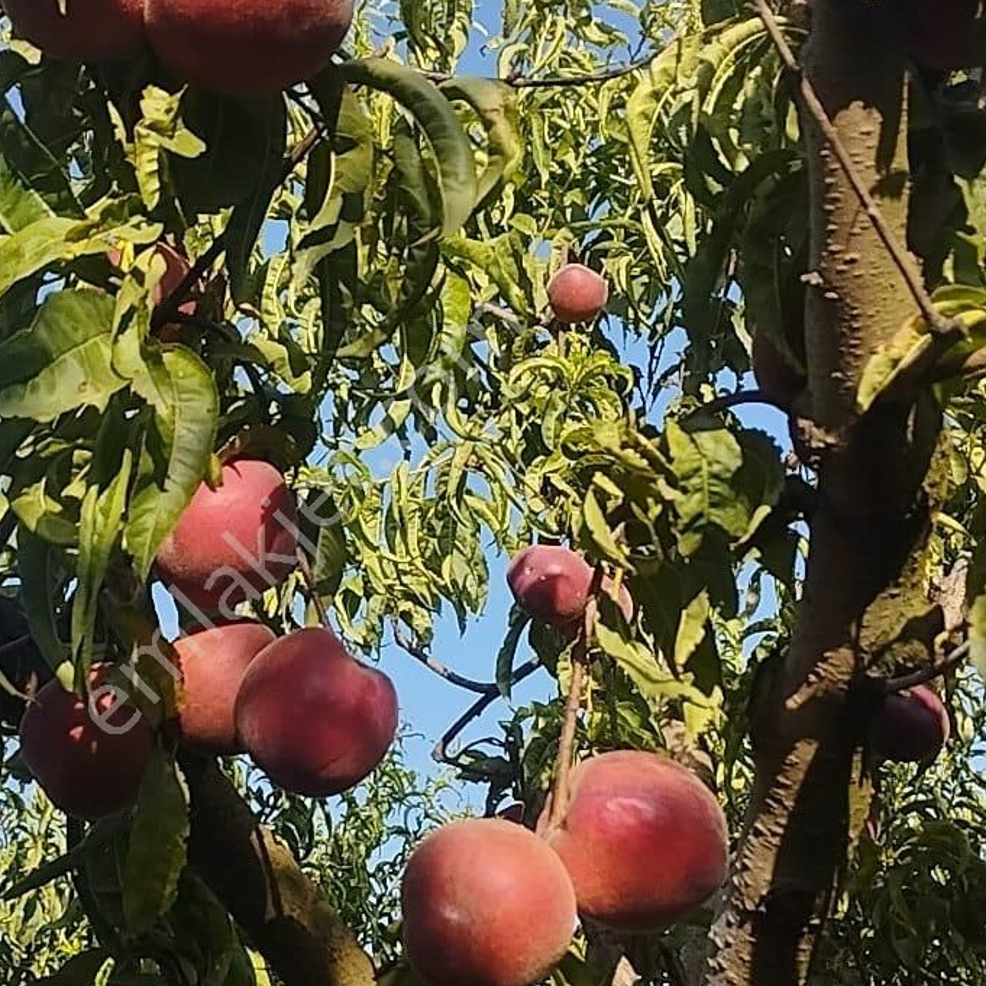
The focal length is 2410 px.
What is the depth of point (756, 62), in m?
1.095
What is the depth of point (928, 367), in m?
0.906
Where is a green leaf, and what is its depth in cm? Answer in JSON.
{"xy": [171, 446], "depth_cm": 85.8}
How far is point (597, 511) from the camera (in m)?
1.034
